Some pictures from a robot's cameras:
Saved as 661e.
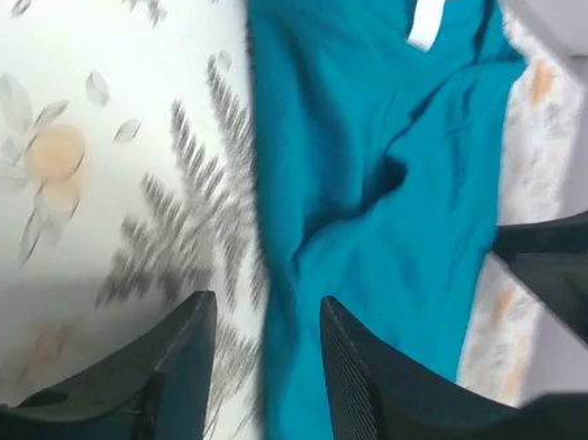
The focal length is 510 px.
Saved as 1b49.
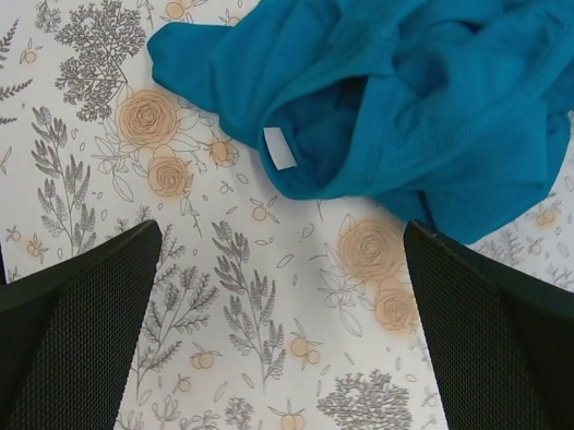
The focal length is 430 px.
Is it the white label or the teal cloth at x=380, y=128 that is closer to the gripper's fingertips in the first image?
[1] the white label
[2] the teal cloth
[2] the teal cloth
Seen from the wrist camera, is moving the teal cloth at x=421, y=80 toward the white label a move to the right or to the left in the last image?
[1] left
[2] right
[1] left
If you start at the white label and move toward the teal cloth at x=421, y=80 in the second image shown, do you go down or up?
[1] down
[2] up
[2] up
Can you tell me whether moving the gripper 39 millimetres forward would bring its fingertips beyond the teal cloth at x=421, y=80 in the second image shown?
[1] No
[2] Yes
[1] No
